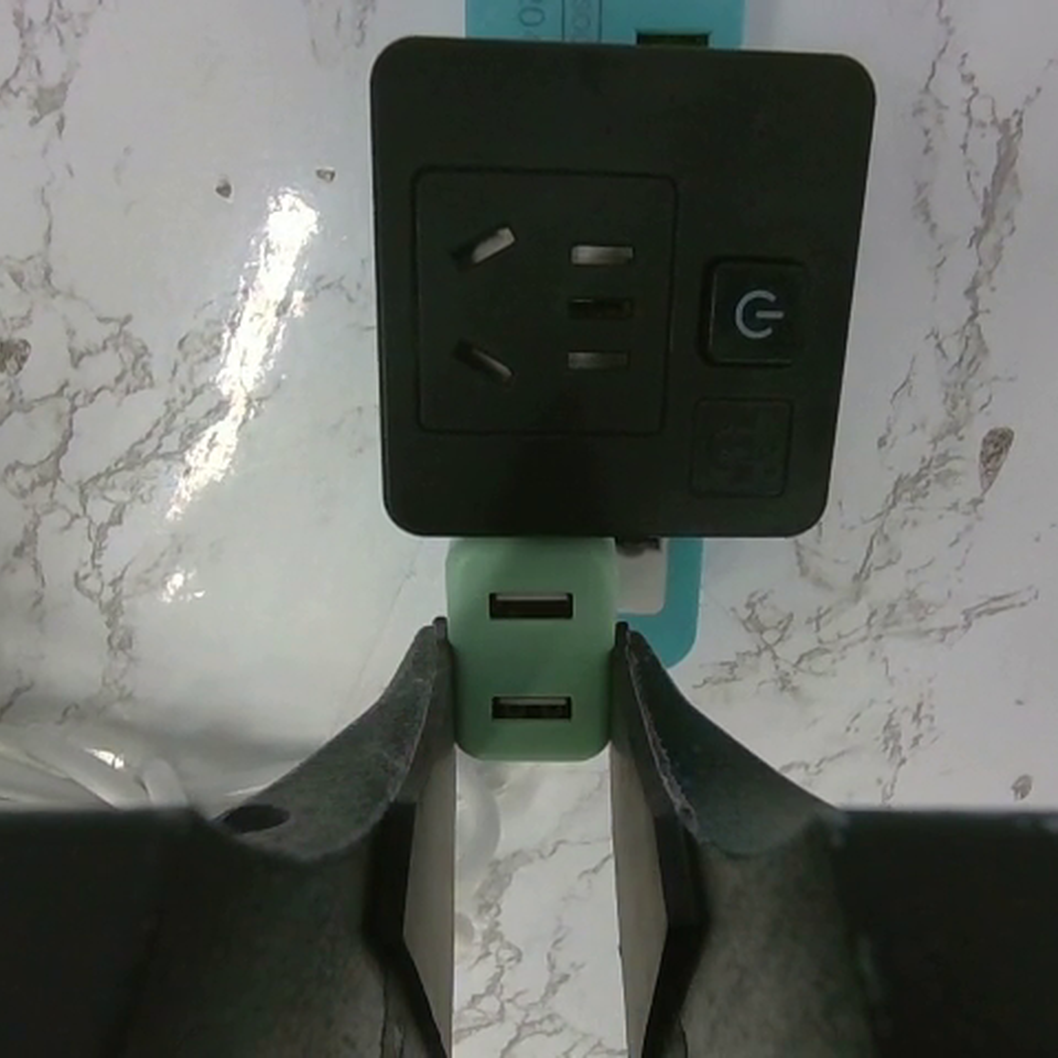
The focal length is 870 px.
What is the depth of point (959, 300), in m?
0.191
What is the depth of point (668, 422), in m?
0.108
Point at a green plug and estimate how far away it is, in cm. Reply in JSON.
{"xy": [534, 605], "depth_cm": 12.8}
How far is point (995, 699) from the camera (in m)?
0.223
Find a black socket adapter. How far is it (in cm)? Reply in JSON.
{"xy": [616, 230], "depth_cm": 10.1}
